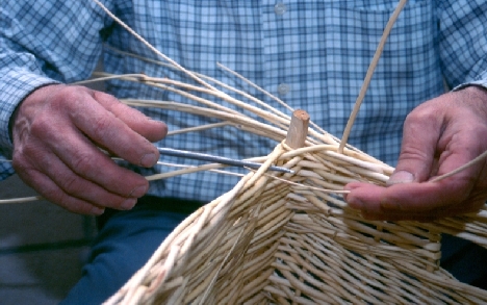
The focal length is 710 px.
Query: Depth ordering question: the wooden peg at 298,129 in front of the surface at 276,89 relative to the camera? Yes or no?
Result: yes
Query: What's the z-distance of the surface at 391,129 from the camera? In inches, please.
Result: Roughly 38.6 inches.
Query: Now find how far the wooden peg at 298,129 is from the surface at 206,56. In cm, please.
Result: I get 25.8 centimetres.
